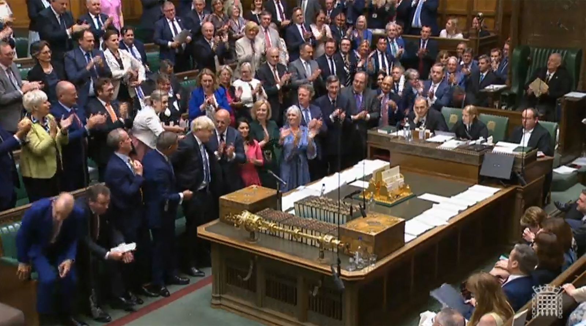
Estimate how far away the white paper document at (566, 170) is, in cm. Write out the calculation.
Edges: (552, 169), (578, 169)
Physical size ≈ 25.7 cm
Apparent size = 578 − 552 = 26 px
Focal length ≈ 800 px
Distance = focal length × physical size ÷ apparent size = 800 × 25.7 ÷ 26 = 790.8 cm
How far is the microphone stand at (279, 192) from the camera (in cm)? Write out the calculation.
Edges: (269, 169), (281, 210)
Physical size ≈ 29.8 cm
Apparent size = √((281 − 269)² + (210 − 169)²) = 43 px
Distance = focal length × physical size ÷ apparent size = 800 × 29.8 ÷ 43 = 554.4 cm
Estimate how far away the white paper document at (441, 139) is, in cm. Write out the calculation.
Edges: (426, 139), (450, 139)
Physical size ≈ 21.5 cm
Apparent size = 450 − 426 = 24 px
Distance = focal length × physical size ÷ apparent size = 800 × 21.5 ÷ 24 = 716.7 cm
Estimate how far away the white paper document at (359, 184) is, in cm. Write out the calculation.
Edges: (349, 183), (367, 187)
Physical size ≈ 15.0 cm
Apparent size = √((367 − 349)² + (187 − 183)²) = 18 px
Distance = focal length × physical size ÷ apparent size = 800 × 15.0 ÷ 18 = 666.7 cm
